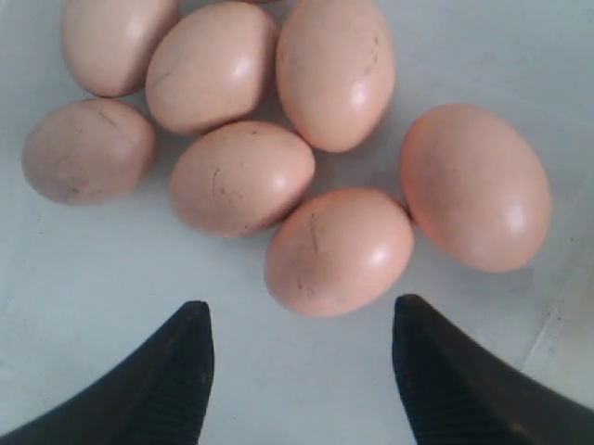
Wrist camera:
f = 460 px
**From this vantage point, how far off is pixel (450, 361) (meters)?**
0.083 m

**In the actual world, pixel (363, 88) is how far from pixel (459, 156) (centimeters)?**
3.8 cm

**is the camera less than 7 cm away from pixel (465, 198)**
no

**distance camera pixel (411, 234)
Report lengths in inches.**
6.1 in

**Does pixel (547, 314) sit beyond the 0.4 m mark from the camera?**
no

